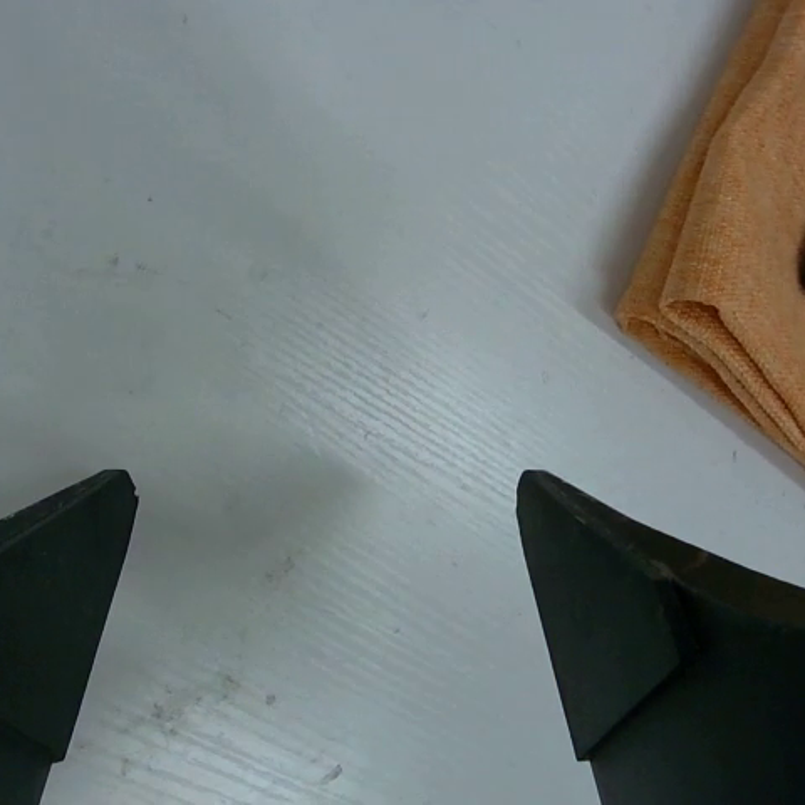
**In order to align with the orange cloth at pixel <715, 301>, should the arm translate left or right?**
right

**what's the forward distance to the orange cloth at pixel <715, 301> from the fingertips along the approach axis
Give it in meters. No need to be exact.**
0.07

